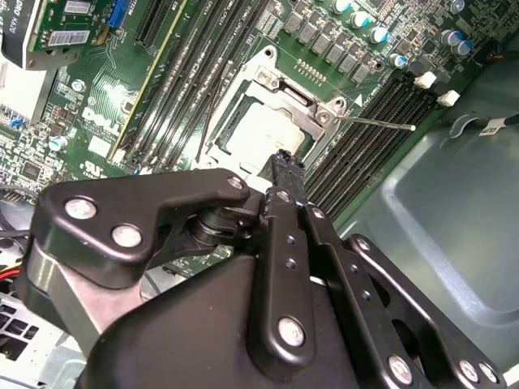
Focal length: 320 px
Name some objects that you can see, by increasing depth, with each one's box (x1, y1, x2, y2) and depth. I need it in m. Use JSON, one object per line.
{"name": "black RAM slot", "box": [135, 0, 173, 48], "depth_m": 0.180}
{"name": "silver capacitor", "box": [370, 27, 388, 44], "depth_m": 0.186}
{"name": "silver capacitor", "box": [440, 30, 463, 47], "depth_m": 0.187}
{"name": "white connector", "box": [414, 71, 437, 89], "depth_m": 0.188}
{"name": "silver capacitor", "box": [451, 41, 474, 57], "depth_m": 0.189}
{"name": "silver capacitor", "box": [388, 53, 407, 69], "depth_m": 0.193}
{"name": "white connector", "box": [437, 90, 461, 107], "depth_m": 0.193}
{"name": "green expansion card", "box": [0, 0, 519, 222], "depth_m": 0.208}
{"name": "black cable", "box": [195, 60, 233, 163], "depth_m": 0.211}
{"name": "silver capacitor", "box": [48, 136, 68, 152], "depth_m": 0.216}
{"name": "black RAM slot", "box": [306, 72, 436, 219], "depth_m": 0.227}

